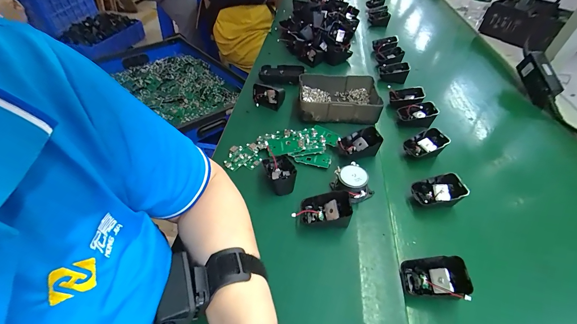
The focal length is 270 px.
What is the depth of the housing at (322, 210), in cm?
37.7
